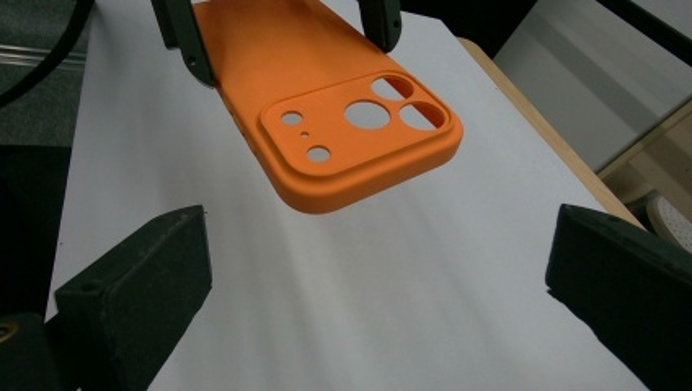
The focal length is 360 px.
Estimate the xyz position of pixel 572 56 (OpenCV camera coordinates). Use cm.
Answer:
(89.2, -54.7, 138.4)

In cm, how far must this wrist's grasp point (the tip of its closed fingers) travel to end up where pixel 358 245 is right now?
14.4

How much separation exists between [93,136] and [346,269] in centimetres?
19.2

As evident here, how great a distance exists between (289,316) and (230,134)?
5.97 inches

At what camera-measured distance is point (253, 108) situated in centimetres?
13.0

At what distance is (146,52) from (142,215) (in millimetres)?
173

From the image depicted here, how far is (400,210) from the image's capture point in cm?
29.1

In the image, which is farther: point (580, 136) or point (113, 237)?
point (580, 136)

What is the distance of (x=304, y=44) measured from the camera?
161 millimetres

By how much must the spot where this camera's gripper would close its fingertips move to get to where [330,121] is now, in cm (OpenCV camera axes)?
(-1.4, -3.3, 1.3)

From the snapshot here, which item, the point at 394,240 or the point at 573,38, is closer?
the point at 394,240

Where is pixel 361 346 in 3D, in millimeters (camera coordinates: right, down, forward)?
(9, 89, 207)

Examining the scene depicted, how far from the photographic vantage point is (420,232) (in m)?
0.28

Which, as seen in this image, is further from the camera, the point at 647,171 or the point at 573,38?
the point at 573,38

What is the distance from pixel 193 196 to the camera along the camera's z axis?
0.23 m

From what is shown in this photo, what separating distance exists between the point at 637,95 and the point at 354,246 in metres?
1.45

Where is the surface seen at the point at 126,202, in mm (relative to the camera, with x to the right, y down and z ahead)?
(-133, 5, 214)

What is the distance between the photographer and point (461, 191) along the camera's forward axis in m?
0.34

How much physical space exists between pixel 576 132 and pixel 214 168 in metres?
1.56

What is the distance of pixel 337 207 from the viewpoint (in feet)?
0.38

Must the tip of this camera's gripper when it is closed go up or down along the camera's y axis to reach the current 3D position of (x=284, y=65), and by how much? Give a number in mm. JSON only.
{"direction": "up", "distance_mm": 61}

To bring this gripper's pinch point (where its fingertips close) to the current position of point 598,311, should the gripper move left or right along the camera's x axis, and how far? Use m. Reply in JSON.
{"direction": "right", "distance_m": 0.047}

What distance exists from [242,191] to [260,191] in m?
0.01

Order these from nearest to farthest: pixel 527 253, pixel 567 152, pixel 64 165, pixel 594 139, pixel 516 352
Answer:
pixel 516 352 → pixel 527 253 → pixel 64 165 → pixel 567 152 → pixel 594 139

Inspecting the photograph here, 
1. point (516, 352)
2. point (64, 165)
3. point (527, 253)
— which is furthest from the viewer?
point (64, 165)

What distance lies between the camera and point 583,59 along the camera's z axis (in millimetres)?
1352

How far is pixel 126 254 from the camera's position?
66 mm
